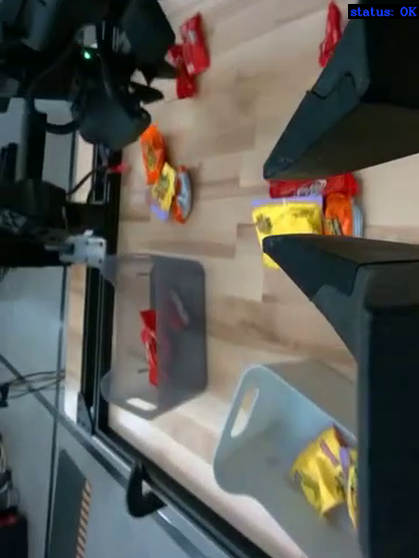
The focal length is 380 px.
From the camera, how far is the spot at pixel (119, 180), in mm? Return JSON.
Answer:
{"result_mm": 647}
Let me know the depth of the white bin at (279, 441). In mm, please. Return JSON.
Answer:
{"result_mm": 413}
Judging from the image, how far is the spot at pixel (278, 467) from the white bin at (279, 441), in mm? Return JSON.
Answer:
{"result_mm": 25}
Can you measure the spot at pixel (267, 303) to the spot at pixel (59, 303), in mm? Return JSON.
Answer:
{"result_mm": 2779}
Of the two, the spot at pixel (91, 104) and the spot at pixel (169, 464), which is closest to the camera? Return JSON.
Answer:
{"result": "spot at pixel (91, 104)"}
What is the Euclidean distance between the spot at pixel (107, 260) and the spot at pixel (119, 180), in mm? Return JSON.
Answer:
{"result_mm": 195}
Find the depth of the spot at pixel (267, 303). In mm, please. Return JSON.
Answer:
{"result_mm": 425}
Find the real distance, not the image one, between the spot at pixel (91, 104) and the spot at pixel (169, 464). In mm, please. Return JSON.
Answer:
{"result_mm": 486}
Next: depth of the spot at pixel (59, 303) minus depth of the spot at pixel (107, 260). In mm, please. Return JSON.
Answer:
{"result_mm": 2403}
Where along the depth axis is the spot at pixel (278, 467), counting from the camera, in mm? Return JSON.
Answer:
{"result_mm": 406}
